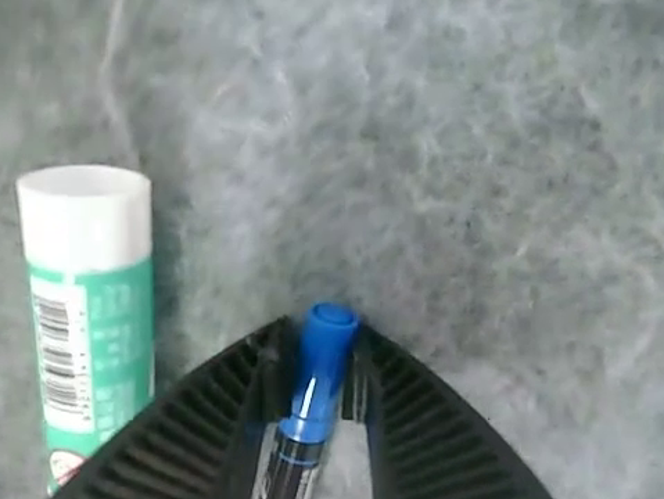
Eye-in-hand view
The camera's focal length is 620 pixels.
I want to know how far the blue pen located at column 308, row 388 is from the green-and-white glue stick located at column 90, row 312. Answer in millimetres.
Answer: 40 mm.
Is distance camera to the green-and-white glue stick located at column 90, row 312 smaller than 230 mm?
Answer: Yes.
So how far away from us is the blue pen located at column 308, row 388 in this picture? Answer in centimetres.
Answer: 11.4 cm.
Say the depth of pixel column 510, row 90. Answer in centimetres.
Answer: 10.3 cm.
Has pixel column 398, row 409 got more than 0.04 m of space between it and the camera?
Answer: Yes.
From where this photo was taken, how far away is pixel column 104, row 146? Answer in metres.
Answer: 0.109 m.
